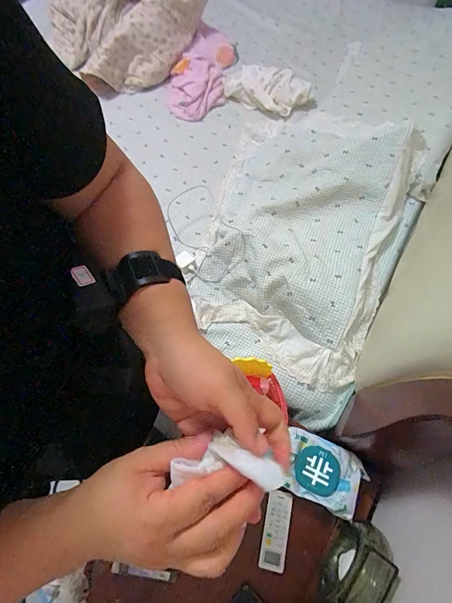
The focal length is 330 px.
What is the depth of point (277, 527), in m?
0.649
